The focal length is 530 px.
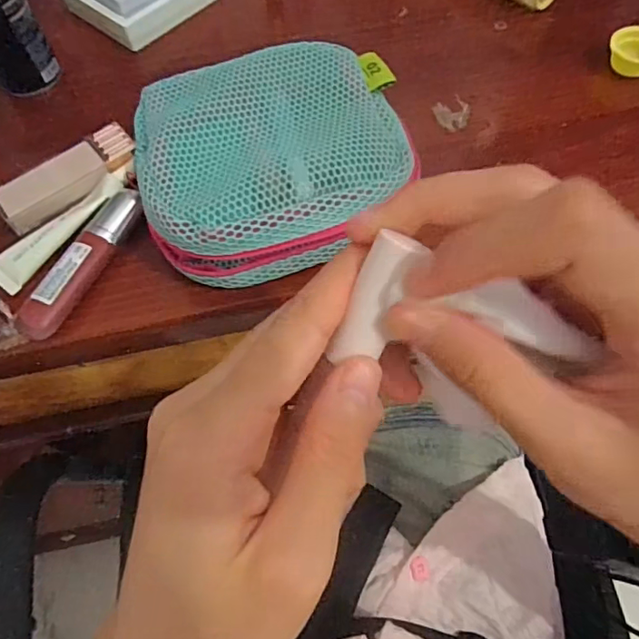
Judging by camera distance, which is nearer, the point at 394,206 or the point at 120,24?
the point at 394,206

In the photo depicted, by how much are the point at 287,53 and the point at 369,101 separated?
0.065 metres

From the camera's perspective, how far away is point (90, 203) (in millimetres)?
317

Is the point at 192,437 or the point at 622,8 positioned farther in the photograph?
the point at 622,8

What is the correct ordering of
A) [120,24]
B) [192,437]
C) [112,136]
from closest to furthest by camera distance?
[192,437]
[112,136]
[120,24]

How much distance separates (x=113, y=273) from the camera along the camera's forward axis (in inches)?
12.22

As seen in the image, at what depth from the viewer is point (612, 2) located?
1.329 feet

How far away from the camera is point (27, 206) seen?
31.8cm

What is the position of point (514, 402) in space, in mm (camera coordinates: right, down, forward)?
(50, 21, 136)

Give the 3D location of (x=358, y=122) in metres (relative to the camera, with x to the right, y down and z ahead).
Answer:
(0.022, -0.111, 0.300)

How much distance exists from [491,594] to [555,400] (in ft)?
0.968

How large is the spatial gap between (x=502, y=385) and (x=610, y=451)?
31mm

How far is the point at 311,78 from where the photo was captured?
31.4cm

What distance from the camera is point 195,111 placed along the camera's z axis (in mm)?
299

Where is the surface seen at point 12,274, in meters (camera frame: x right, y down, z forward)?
(-0.177, -0.026, 0.304)

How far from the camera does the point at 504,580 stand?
0.378m

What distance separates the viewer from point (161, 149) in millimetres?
283

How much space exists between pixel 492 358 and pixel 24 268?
27.8cm

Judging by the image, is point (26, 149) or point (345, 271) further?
point (26, 149)

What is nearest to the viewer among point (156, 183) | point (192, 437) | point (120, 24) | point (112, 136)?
point (192, 437)

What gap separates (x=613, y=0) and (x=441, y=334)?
41.6cm

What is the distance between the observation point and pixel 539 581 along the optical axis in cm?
37.8

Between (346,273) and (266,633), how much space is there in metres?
0.094
